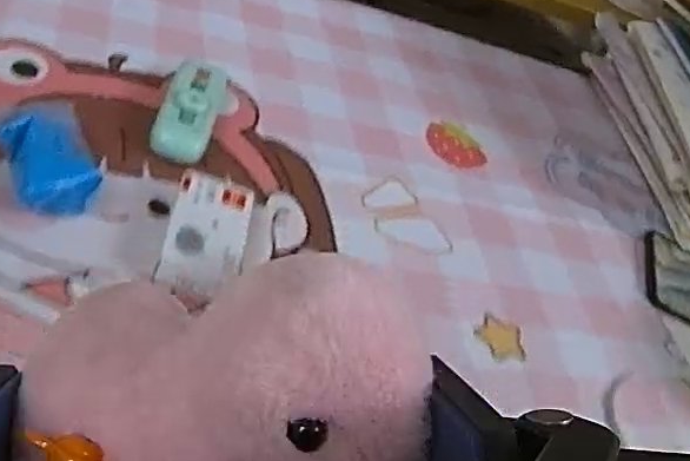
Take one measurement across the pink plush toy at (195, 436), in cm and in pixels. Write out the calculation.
Physical size ≈ 6.0 cm
Edges: (15, 444), (426, 427)
Size in pixels = √((426 - 15)² + (444 - 427)²) = 411 px
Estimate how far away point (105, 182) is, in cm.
36.8
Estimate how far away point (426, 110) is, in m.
0.502
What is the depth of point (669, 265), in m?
0.452
